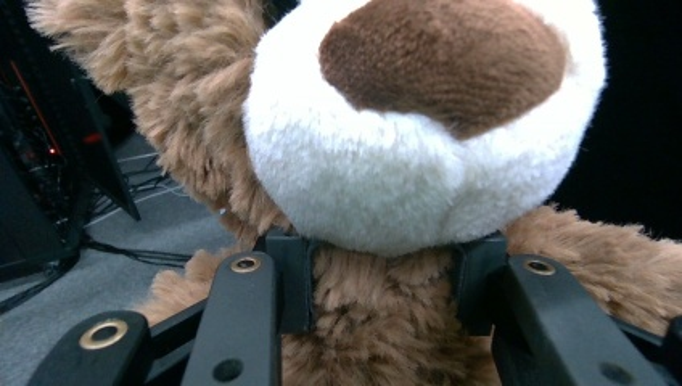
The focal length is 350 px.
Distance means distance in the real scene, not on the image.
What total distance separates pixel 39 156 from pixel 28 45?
1.475 ft

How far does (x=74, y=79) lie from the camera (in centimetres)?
120.7

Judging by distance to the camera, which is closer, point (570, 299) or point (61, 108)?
point (570, 299)

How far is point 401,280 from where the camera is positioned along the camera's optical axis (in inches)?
3.09

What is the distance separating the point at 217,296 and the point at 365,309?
0.03m

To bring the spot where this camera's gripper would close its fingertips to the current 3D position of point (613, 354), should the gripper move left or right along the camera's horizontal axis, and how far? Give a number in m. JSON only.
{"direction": "right", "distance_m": 0.030}

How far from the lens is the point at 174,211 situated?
1.73m

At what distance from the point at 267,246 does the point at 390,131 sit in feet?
0.13

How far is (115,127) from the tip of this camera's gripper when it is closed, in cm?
231.3

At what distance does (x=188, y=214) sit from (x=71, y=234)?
466mm

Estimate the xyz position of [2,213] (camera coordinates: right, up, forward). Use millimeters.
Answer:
(-1170, -69, 1199)

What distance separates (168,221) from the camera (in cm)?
167.3

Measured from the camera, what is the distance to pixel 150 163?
2074 millimetres

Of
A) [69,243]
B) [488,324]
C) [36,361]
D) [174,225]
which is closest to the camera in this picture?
[488,324]

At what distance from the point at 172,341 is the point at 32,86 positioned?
197.6 cm

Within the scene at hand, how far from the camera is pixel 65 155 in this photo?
1.66 meters

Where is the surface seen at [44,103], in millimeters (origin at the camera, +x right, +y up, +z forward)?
(-1309, 395, 1528)

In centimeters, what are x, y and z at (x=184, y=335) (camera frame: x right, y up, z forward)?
(-3.0, -2.7, 6.6)

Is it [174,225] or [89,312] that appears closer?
[89,312]

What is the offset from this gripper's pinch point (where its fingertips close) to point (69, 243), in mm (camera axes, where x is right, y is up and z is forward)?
(-1093, -194, 1270)

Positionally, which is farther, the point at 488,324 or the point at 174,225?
the point at 174,225

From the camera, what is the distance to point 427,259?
79mm

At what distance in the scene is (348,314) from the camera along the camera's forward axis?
0.262 feet

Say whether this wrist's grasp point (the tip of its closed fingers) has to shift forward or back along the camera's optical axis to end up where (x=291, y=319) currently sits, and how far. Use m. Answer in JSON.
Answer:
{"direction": "back", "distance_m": 0.033}

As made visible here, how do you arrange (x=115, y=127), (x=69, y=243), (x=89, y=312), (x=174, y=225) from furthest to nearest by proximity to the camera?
(x=115, y=127)
(x=174, y=225)
(x=69, y=243)
(x=89, y=312)

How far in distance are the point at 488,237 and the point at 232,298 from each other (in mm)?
54

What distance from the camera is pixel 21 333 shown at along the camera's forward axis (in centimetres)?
115.9
